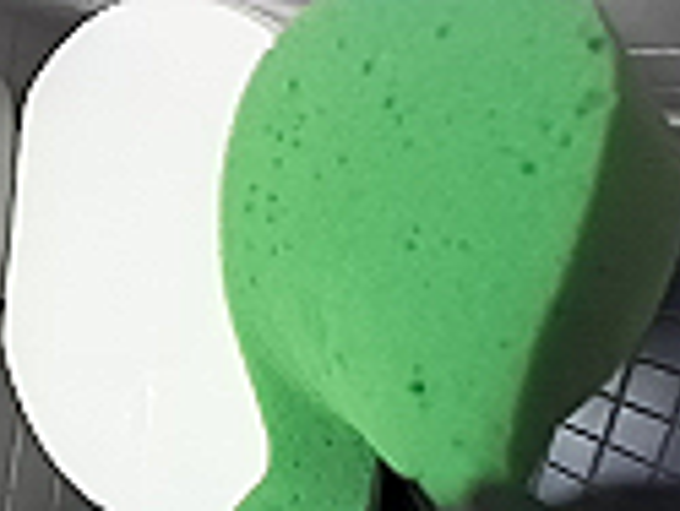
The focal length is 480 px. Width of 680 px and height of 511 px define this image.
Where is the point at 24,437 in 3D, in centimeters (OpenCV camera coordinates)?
(-55.0, 31.8, 82.0)

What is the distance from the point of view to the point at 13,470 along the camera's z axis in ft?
2.69

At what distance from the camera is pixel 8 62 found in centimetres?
66.6

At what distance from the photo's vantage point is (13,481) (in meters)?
0.82

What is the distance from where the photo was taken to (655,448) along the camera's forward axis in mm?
510

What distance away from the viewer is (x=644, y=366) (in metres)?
0.52

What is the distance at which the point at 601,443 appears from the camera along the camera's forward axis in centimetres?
54.0

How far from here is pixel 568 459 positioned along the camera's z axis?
1.841 ft

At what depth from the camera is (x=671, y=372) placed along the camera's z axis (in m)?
0.51

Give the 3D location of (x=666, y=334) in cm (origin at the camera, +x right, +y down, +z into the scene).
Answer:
(35.6, 8.6, 51.4)

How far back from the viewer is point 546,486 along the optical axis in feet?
1.83

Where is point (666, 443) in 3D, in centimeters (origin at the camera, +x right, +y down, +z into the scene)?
(35.1, 20.2, 50.5)
